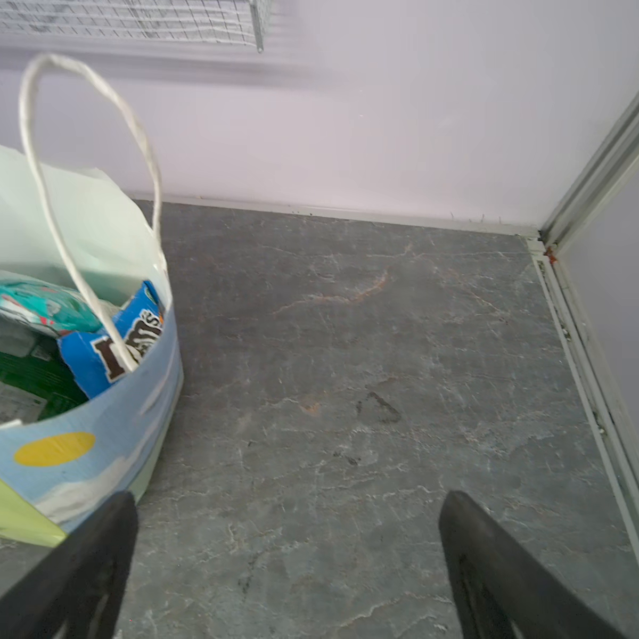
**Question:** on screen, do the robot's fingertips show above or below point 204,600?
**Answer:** In the camera image, the robot's fingertips are above point 204,600.

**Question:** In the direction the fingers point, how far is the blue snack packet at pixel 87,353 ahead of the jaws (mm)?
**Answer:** 128 millimeters in the pointing direction.

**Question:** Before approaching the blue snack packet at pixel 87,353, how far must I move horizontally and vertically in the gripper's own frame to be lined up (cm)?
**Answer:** Move the gripper 12.6 centimeters to the left and 3.6 centimeters down.

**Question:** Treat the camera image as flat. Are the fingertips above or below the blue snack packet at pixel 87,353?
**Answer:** The fingertips appear below the blue snack packet at pixel 87,353 in the camera image.

